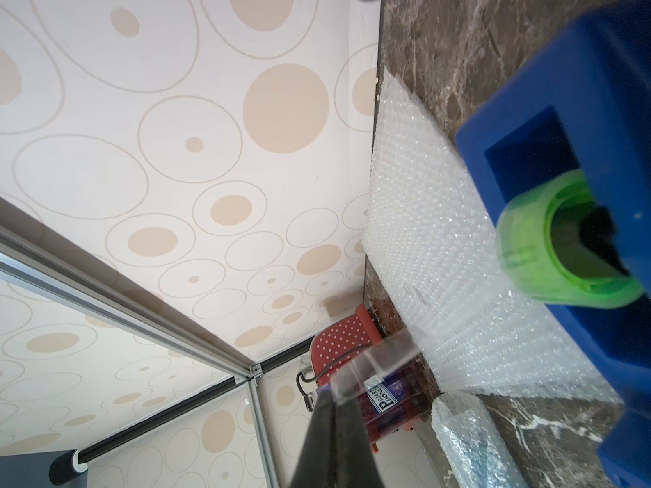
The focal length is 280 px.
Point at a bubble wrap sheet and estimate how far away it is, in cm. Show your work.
Location: (484, 467)
Edge pixels: (449, 462), (499, 435)
Apparent size = sqrt((499 - 449)^2 + (462 - 435)^2) = 57 px
Actual size: about 6.3 cm
Distance = focal length * actual size / apparent size = 280 * 6.3 / 57 = 30.9 cm
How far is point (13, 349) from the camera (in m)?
0.410
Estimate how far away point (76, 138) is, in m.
0.256
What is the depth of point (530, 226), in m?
0.085
